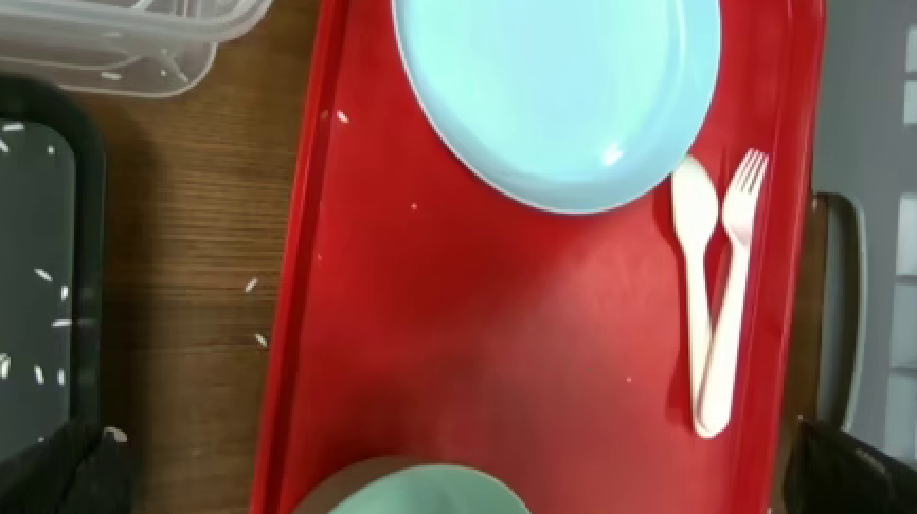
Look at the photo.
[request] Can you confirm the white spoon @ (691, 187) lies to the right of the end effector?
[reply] Yes
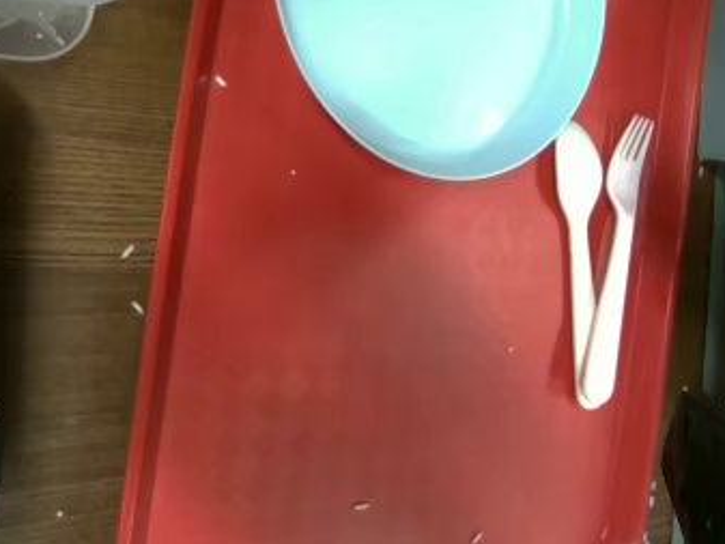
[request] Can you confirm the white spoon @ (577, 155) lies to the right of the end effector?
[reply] Yes
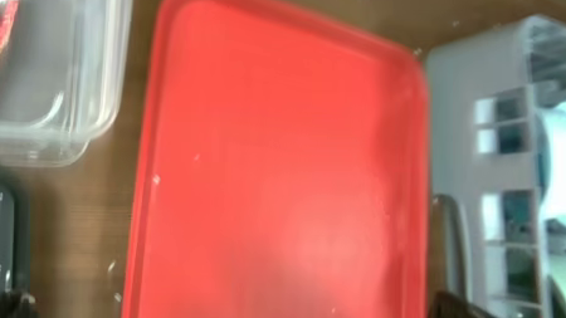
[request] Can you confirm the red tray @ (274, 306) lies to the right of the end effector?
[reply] Yes
